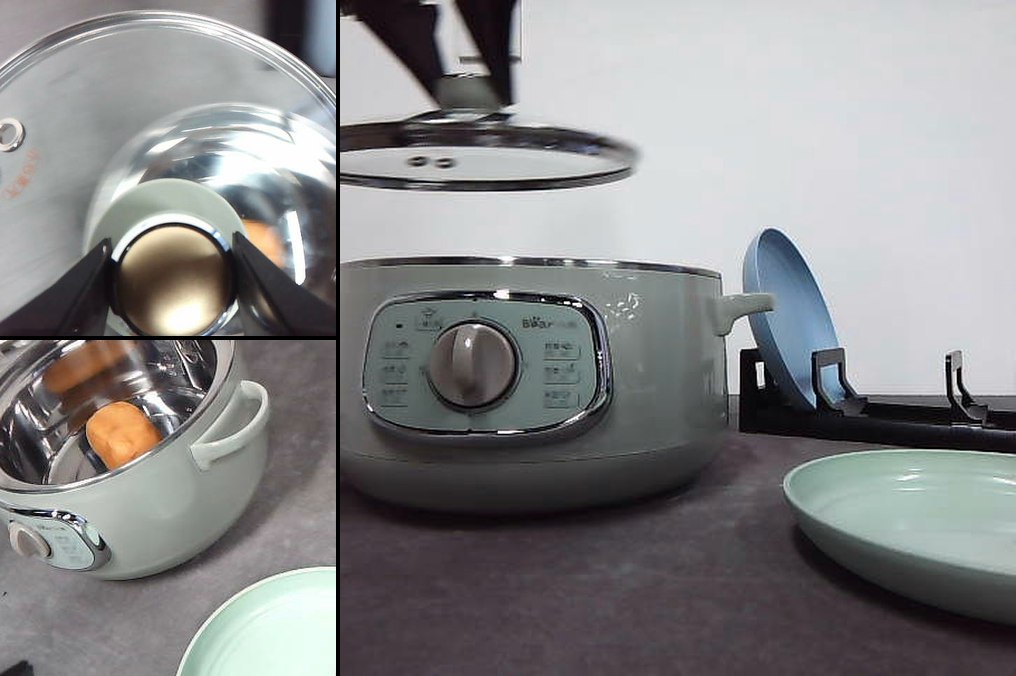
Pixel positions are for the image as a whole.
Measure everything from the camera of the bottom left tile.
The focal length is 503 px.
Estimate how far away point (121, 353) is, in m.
0.490
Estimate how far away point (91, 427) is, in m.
0.453
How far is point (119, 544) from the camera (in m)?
0.387
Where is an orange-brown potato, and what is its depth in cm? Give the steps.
Pixel: (124, 431)
Opposite edges: (95, 451), (144, 415)
Apparent span = sqrt((144 - 95)^2 + (451 - 415)^2) = 61 px
Real span: about 5.5 cm
Depth = focal length * real span / apparent span = 503 * 5.5 / 61 = 45.4 cm
